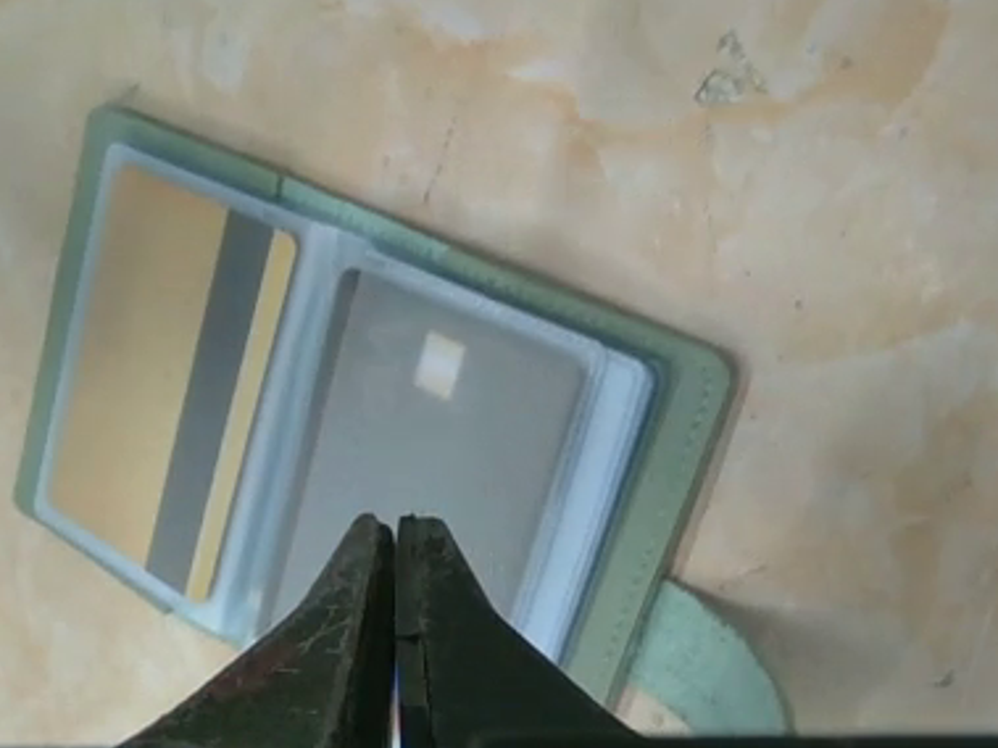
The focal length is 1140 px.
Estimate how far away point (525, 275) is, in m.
0.209
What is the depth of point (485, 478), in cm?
20.9
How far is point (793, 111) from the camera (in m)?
0.180
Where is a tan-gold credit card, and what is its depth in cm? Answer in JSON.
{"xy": [188, 277], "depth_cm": 24.8}
